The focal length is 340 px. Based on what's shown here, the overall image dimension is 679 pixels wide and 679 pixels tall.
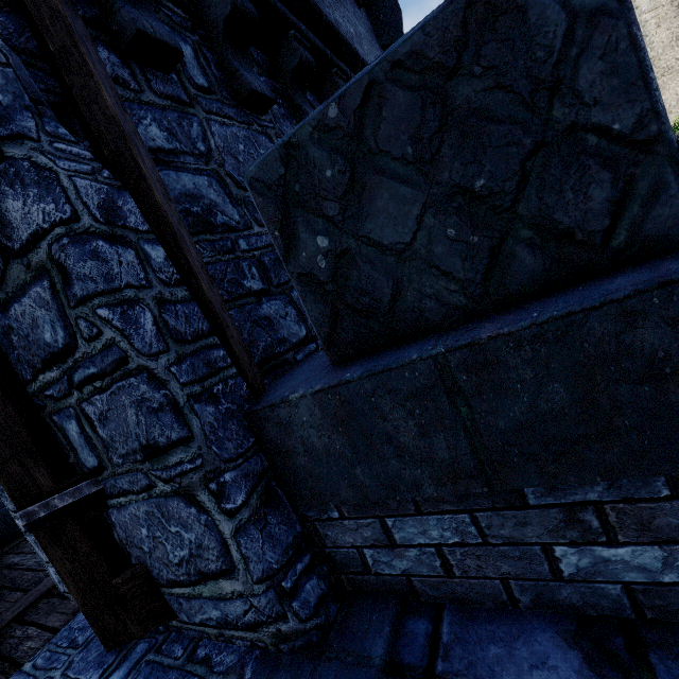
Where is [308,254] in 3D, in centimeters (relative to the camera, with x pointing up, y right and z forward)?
(38, -14, 149)

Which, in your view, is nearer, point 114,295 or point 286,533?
point 114,295

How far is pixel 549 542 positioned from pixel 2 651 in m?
3.93

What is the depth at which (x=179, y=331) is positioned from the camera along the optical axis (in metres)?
1.44

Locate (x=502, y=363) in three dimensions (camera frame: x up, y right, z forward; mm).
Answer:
(-72, 492, 1025)

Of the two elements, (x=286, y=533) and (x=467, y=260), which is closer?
(x=467, y=260)

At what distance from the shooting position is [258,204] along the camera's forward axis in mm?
1520

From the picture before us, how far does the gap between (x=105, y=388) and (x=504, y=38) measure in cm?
186

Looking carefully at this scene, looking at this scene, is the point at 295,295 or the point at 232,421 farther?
the point at 295,295

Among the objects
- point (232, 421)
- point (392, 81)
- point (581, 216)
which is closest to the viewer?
point (581, 216)

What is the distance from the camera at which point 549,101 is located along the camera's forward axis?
3.32 feet

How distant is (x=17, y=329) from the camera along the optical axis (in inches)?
61.2

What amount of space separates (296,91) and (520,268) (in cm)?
360

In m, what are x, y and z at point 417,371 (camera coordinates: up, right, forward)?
(-0.11, 0.26, 1.15)

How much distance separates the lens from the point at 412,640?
52.2 inches

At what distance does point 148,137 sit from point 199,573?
2.27 m

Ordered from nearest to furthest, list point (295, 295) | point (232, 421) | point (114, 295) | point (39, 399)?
point (114, 295), point (232, 421), point (39, 399), point (295, 295)

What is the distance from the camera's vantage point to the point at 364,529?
4.88 feet

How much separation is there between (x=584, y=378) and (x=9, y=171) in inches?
81.0

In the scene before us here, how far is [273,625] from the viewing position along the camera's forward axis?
57.7 inches

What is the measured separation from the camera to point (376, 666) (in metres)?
1.27

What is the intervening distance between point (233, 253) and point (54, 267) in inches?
40.0

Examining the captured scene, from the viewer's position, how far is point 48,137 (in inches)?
52.5
